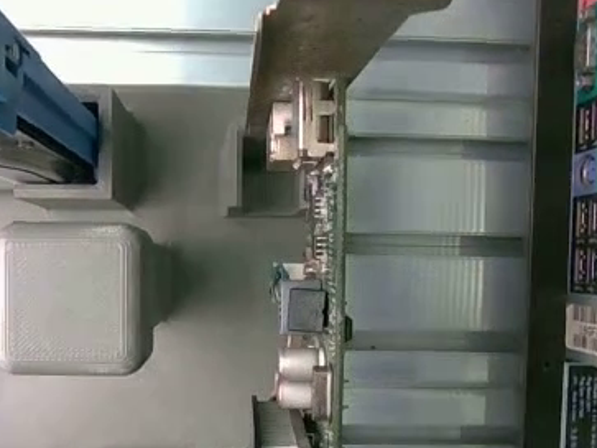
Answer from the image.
Find the depth of the surface at (x=387, y=305). (in metres) Tell me briefly.
Approximately 0.270 metres.
i need the depth for the surface at (x=415, y=112)
(in metres) Tell me briefly.
0.275 metres, roughly.
Depth of the surface at (x=523, y=206) from the viewer? (in metres) Tell me briefly.
The camera is 0.277 metres from the surface at (x=523, y=206).
What is the distance between the surface at (x=387, y=305) and the surface at (x=471, y=270), measured point to point? (in metres) Tell me briefly.
That's roughly 0.038 metres.
